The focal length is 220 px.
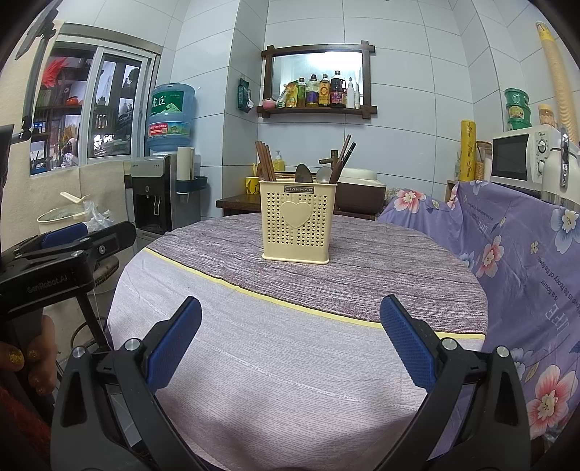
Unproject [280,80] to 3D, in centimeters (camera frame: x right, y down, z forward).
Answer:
(-6.8, -104.9, 126.1)

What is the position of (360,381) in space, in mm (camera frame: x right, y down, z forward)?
(66, 141, 171)

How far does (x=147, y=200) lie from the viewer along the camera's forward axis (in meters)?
1.03

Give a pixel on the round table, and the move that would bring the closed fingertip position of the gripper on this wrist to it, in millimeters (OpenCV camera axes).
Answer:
[276, 362], offset (-16, 93, 69)

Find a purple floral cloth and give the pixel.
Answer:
[526, 261]

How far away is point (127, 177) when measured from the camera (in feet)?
3.27

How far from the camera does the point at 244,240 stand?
53.7cm

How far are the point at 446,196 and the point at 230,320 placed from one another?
1.41 m

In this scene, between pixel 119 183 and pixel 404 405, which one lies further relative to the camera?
pixel 119 183

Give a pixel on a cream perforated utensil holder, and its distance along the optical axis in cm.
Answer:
[296,221], 40.9 cm

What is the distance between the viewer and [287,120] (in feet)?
4.40

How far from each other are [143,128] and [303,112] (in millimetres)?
1029

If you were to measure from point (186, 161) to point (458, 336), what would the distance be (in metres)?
1.14

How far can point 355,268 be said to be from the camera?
41.1 centimetres

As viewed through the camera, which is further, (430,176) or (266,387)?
(430,176)

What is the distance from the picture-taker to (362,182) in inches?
33.52

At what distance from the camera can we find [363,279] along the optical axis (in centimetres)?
36.9

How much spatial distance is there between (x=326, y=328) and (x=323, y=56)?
5.140ft

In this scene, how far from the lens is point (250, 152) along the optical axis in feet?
4.51

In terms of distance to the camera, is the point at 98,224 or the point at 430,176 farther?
the point at 430,176
